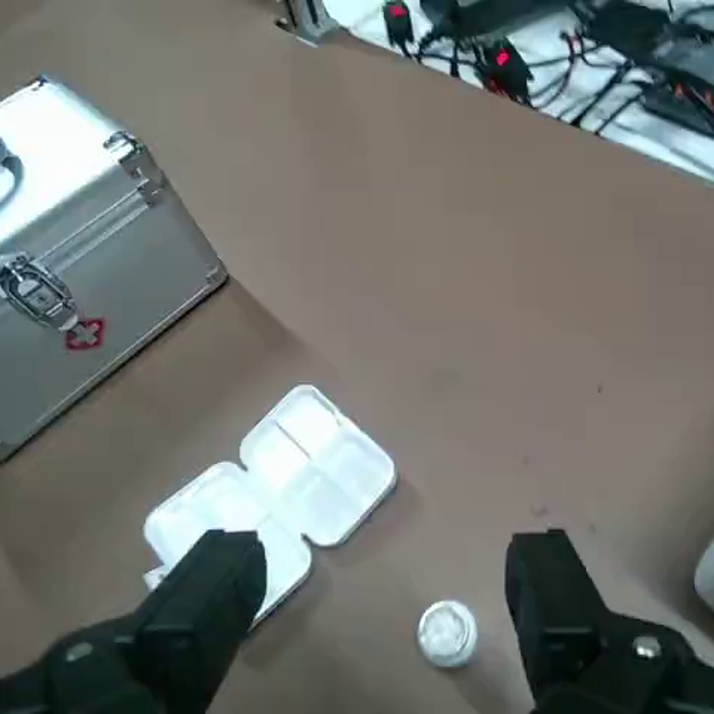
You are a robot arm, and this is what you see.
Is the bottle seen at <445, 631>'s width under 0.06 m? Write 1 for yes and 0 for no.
1
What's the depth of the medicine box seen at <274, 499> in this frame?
0.401 m.
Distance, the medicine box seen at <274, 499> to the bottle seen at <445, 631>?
0.155 m.
